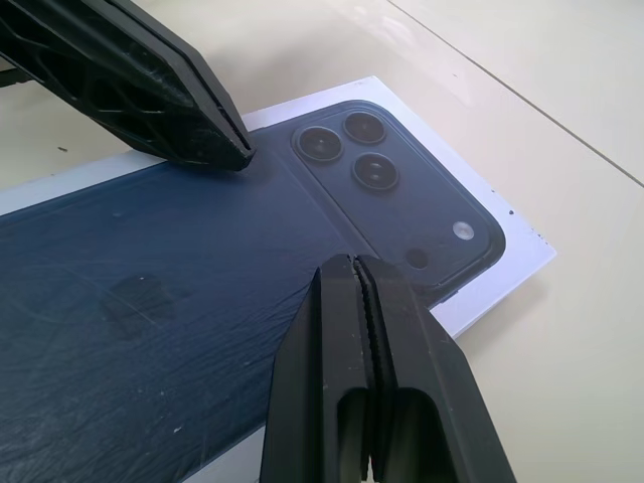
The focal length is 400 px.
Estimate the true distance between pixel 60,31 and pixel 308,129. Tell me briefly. Around 76 mm.
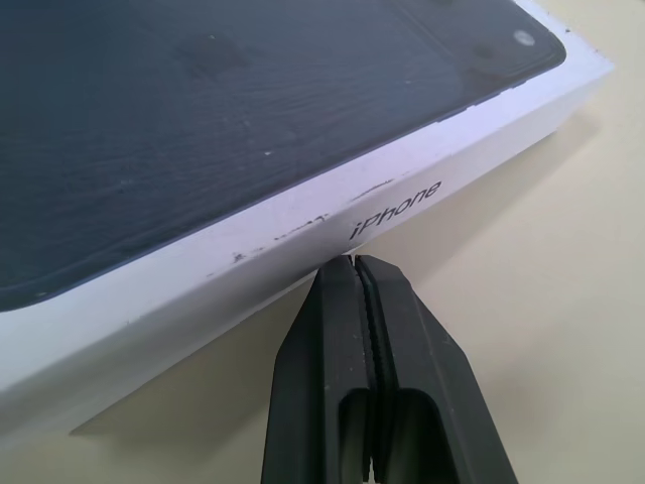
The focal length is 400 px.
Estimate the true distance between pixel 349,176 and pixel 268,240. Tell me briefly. Around 22 mm.
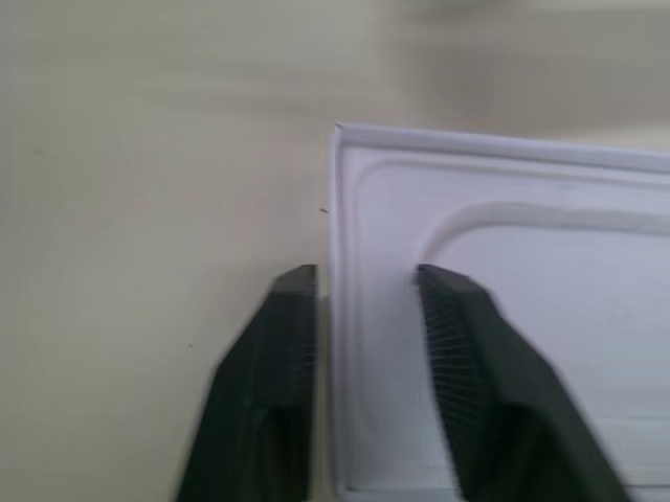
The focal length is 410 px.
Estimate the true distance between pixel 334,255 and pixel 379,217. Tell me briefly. Around 16 mm.
